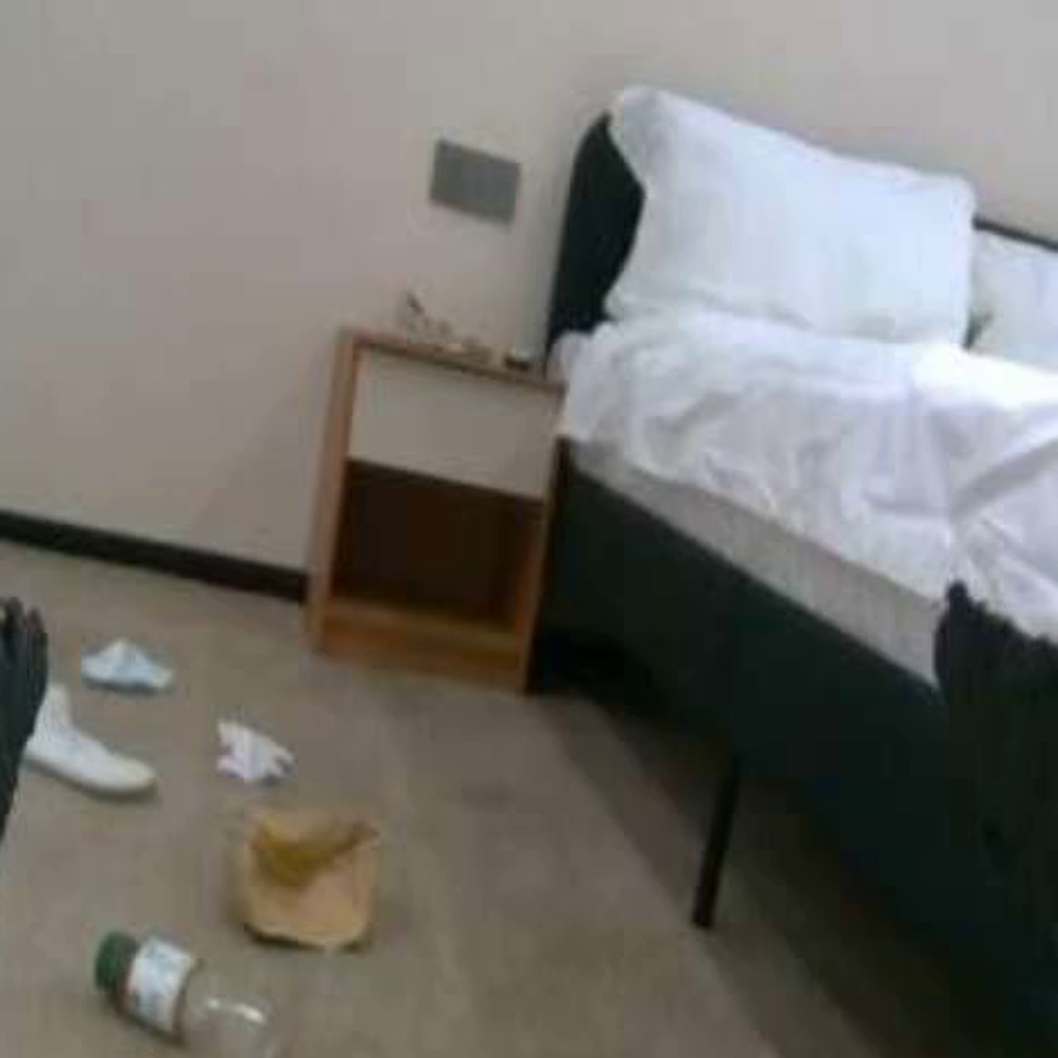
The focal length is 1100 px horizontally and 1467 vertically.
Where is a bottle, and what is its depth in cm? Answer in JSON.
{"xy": [154, 982], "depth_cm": 94.1}
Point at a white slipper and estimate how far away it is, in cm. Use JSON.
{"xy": [71, 756], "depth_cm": 134.4}
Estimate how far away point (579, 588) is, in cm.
192.6
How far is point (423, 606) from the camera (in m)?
2.099
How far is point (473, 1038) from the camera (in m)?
1.059
